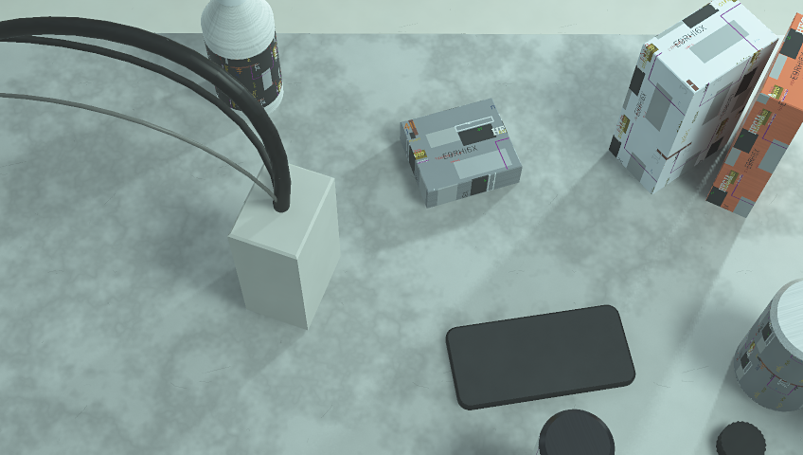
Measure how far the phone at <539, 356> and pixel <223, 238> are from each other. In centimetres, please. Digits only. 29.8
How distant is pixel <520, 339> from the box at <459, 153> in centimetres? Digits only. 18.0
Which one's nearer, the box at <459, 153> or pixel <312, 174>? pixel <312, 174>
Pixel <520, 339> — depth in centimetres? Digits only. 94.4
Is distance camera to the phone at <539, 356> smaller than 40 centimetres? no
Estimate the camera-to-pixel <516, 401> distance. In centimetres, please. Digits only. 92.0
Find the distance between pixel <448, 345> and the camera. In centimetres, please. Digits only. 94.2
